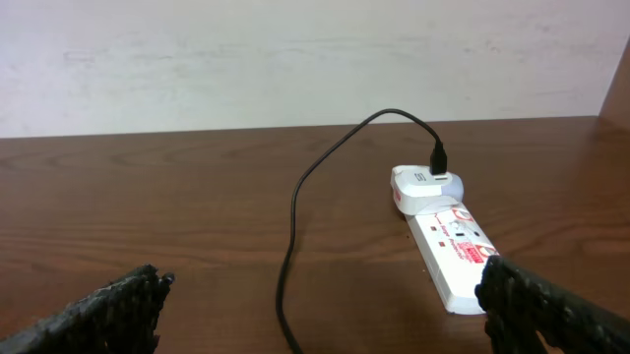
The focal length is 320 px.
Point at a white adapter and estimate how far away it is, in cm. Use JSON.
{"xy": [456, 246], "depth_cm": 29.9}
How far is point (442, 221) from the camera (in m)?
0.328
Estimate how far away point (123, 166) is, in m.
0.512
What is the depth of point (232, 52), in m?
0.548
